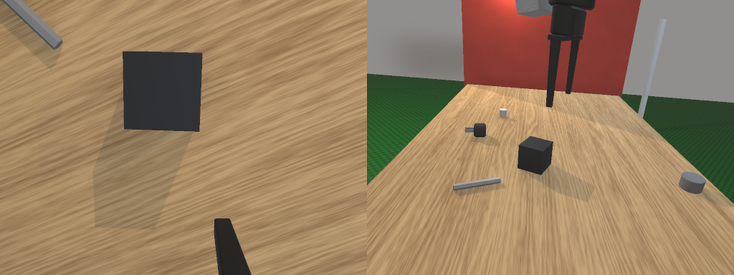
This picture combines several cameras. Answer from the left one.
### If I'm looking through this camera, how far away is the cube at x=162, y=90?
approximately 20.6 centimeters

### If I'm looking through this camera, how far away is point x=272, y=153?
approximately 26.1 centimeters

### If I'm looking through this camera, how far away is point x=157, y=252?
approximately 28.5 centimeters

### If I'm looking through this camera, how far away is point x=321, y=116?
approximately 25.2 centimeters

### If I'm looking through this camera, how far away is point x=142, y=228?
approximately 28.0 centimeters

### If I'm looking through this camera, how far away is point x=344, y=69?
approximately 24.3 centimeters

